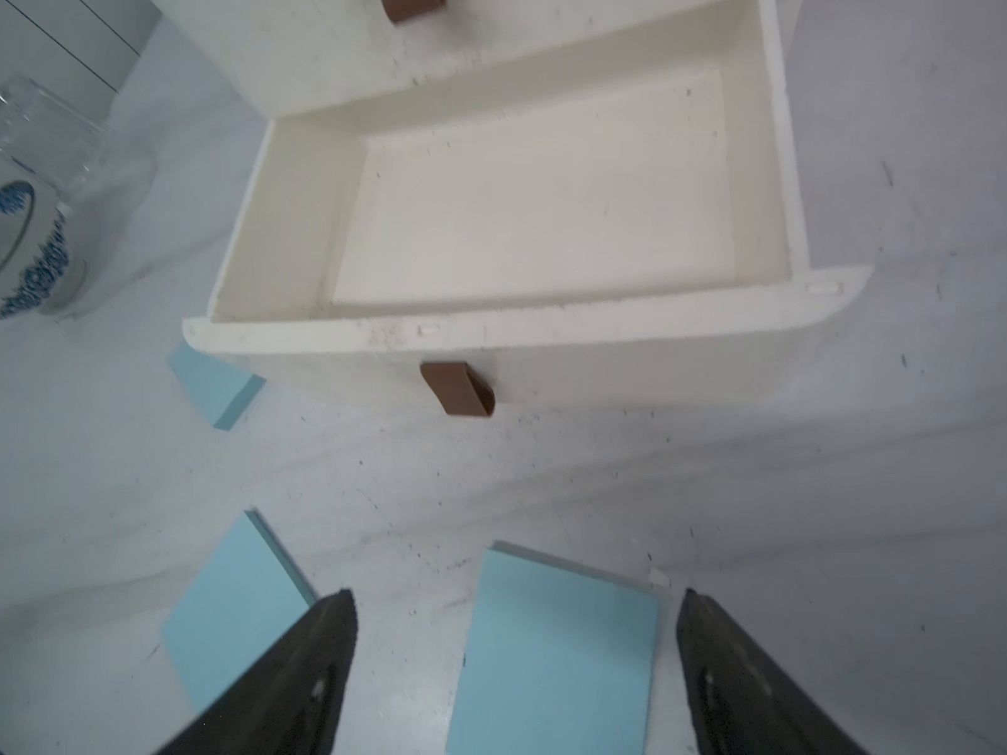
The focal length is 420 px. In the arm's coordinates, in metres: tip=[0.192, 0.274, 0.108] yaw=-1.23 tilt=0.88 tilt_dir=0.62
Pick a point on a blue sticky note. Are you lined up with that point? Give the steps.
Blue sticky note: at (563, 630)
Where the gripper would land if lowered straight down: (587, 588)
Offset right in the picture ≈ -0.011 m
Offset up in the picture ≈ -0.015 m
Picture right, in the arm's axes = (cos(yaw), sin(yaw)) = (cos(-1.23), sin(-1.23)) = (0.334, -0.942)
Picture up, in the arm's axes = (-sin(yaw), cos(yaw)) = (0.942, 0.334)
Move = offset right × picture right + offset up × picture up = -0.011 × (0.334, -0.942) + (-0.015) × (0.942, 0.334) = (-0.018, 0.005) m
Target = tip + move = (0.192, 0.274) + (-0.018, 0.005) = (0.174, 0.279) m
Length of the move = √((-0.018)² + 0.005²) = 0.019 m
Lined up (within 0.02 m)? 0.019 < 0.02, so yes
